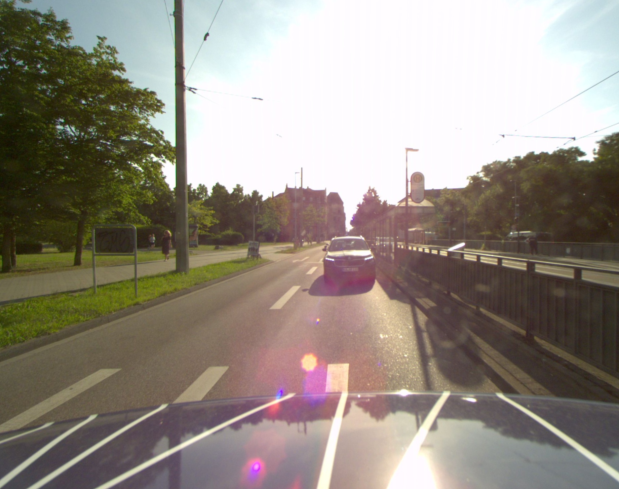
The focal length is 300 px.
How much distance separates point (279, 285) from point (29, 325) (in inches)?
243

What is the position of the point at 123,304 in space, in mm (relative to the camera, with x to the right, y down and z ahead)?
(-4263, 1395, 7671)

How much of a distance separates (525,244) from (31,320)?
2668 centimetres

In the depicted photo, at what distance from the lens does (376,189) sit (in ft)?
94.5

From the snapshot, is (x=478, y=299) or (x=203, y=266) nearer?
(x=478, y=299)

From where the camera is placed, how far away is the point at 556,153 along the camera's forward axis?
92.8 ft

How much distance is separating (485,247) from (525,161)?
76.8 feet

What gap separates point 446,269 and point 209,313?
5.43m

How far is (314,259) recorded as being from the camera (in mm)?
21304

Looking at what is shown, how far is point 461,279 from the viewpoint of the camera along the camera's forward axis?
5.29 m

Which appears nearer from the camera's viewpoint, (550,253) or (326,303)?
(326,303)

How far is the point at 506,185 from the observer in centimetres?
4029

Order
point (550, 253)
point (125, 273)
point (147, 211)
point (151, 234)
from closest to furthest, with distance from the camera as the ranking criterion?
point (125, 273)
point (550, 253)
point (151, 234)
point (147, 211)

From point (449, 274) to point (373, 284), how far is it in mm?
4012

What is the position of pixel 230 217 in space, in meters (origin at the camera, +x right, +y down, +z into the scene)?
(-16.64, -6.01, 68.64)

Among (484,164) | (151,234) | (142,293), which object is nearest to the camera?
(142,293)

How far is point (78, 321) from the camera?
639cm

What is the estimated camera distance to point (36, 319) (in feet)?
20.8

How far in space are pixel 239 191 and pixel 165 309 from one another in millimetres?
65377

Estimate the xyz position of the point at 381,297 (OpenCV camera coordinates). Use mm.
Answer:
(2001, 1419, 7944)

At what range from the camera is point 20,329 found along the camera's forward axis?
219 inches

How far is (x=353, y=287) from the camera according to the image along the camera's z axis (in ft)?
31.4

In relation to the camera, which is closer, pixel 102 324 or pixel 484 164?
pixel 102 324
